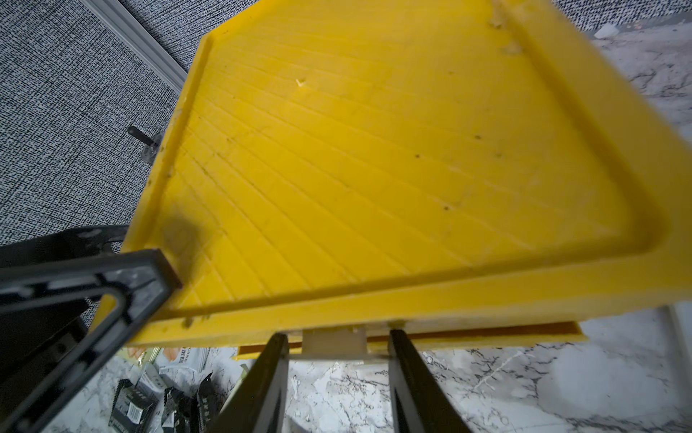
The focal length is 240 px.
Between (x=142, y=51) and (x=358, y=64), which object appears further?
(x=142, y=51)

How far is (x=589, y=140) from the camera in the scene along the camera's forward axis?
0.064m

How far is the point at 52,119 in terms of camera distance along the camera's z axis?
1.535 ft

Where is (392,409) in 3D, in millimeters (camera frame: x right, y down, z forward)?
(20, 65, 84)

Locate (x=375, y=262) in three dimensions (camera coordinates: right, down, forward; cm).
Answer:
(1.2, 1.5, 7.3)

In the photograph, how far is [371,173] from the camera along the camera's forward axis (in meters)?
0.087

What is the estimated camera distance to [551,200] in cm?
6.3

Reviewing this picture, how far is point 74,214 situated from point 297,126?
653 mm

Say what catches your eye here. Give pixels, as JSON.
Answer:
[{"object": "small white tab handle", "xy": [334, 345]}]

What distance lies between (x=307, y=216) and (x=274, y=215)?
0.015m

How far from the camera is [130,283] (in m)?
0.082

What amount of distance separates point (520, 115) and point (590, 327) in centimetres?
23.1

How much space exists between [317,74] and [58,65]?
2.185 feet

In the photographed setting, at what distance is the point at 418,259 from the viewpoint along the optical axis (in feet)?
0.226

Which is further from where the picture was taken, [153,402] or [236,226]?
[153,402]

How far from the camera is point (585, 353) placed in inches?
7.70

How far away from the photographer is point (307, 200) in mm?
93

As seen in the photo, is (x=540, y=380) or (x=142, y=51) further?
(x=142, y=51)
